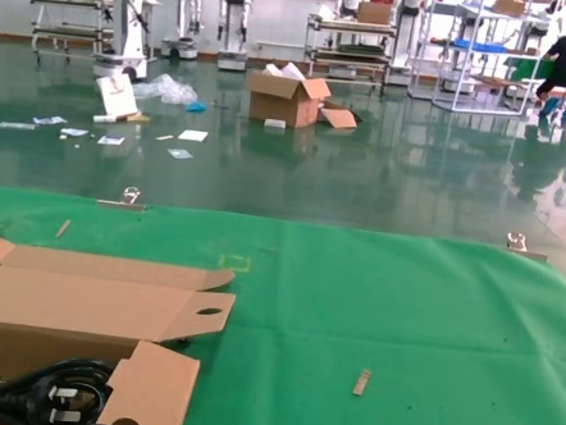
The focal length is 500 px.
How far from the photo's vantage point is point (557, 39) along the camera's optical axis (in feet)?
16.755

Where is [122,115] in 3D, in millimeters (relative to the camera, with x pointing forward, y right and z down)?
(3932, -1274, -765)

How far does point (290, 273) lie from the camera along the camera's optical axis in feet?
2.019

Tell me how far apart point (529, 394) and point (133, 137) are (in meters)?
3.551

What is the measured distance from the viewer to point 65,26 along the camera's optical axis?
562.7 cm

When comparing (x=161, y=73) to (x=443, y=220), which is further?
(x=161, y=73)

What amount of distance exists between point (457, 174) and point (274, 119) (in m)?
1.568

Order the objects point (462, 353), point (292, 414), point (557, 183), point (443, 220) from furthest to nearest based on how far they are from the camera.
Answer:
point (557, 183)
point (443, 220)
point (462, 353)
point (292, 414)

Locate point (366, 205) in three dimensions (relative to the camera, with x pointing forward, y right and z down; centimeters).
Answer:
(313.9, 51.5, -4.2)

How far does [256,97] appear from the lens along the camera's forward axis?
14.337 ft

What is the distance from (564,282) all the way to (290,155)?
3.135 meters

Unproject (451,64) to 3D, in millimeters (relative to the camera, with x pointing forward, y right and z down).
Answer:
(5441, 1784, -1571)

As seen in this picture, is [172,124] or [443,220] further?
[172,124]

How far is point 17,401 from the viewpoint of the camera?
1.120 ft

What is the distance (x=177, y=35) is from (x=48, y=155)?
10.540 ft

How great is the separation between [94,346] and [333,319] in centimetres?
25.2

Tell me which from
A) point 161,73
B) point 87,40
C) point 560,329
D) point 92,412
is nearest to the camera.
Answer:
point 92,412

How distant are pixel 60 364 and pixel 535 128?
17.551ft

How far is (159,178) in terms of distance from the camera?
10.098ft

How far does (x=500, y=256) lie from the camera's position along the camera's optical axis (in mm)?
713

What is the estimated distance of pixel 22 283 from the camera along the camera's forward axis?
489 mm

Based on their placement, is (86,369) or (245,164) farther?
(245,164)

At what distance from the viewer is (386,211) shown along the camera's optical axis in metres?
3.068
